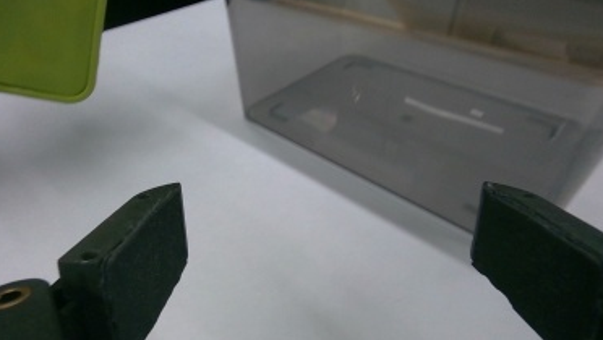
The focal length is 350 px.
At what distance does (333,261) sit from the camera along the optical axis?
0.598 ft

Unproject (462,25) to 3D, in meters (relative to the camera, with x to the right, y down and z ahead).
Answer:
(0.135, -0.122, 0.298)

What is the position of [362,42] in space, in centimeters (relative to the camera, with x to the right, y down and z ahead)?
(3.0, -6.3, 17.5)

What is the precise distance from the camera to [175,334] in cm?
15.4

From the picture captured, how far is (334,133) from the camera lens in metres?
0.223

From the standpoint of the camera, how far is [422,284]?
171 millimetres

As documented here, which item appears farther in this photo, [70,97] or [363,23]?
[70,97]

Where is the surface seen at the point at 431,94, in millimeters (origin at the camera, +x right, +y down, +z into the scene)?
(60, -35, 164)

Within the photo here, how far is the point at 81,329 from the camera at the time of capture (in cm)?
6.2

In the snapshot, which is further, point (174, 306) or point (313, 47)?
point (313, 47)

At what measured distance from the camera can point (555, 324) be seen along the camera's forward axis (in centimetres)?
7.2

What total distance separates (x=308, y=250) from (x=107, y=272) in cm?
13.5

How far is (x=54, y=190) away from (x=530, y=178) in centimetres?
27.3

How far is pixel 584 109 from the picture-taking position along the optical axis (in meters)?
0.131

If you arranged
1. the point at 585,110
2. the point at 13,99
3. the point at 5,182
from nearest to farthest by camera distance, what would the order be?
the point at 585,110
the point at 5,182
the point at 13,99

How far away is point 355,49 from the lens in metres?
0.179

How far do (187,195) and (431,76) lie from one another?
0.156 metres

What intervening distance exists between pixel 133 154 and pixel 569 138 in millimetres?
256

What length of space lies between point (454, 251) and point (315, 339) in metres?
0.088

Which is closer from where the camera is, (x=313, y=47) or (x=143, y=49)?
(x=313, y=47)

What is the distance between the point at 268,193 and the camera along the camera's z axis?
0.222 m

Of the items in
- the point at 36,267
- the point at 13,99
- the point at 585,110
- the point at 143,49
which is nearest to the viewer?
the point at 585,110

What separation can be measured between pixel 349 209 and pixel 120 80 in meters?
0.275
